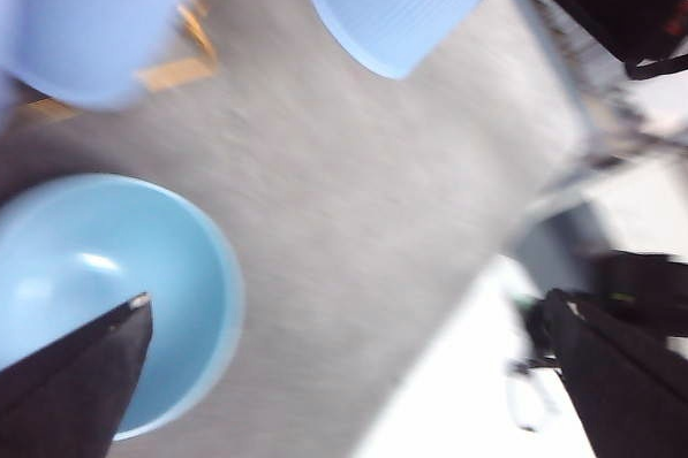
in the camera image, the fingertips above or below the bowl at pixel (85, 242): below
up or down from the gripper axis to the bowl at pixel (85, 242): down
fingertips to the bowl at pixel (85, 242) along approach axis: 14.1 cm
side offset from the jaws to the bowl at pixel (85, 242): 13.8 cm left
